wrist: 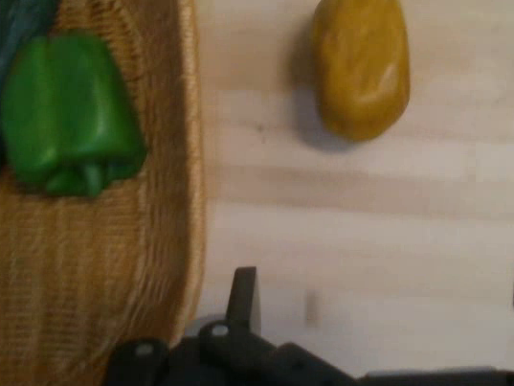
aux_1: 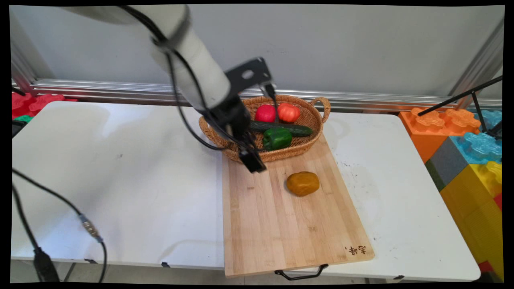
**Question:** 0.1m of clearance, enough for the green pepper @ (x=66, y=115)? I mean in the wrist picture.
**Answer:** yes

